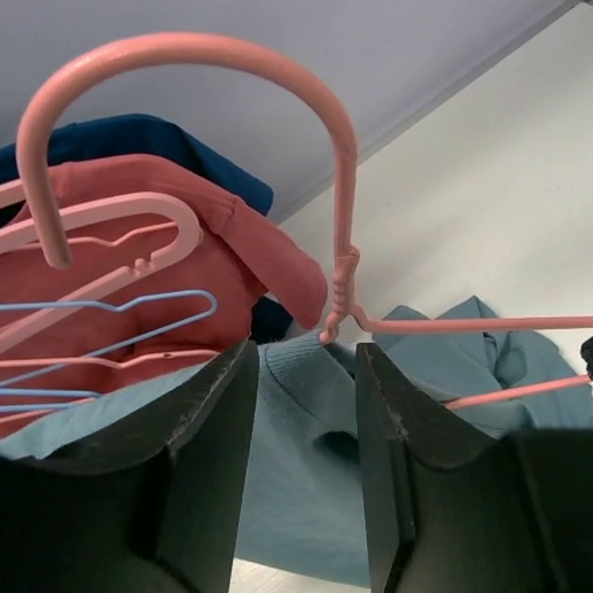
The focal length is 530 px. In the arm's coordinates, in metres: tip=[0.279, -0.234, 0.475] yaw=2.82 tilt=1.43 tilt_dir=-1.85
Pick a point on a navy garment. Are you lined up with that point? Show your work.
Navy garment: at (127, 139)
Going straight down, the gripper lands at: (325, 377)
Offset right in the image ≈ -0.193 m
Offset up in the image ≈ 0.258 m
Image right, in the arm's axes = (cos(yaw), sin(yaw)) = (cos(2.82), sin(2.82)) = (-0.949, 0.316)
Image up, in the arm's axes = (-sin(yaw), cos(yaw)) = (-0.316, -0.949)
Move = offset right × image right + offset up × image up = -0.193 × (-0.949, 0.316) + 0.258 × (-0.316, -0.949) = (0.102, -0.306) m
Target = tip + move = (0.279, -0.234) + (0.102, -0.306) = (0.381, -0.540) m
Length of the move = √(0.102² + (-0.306)²) = 0.323 m
Lined up (within 0.02 m)? 0.323 ≥ 0.02, so no
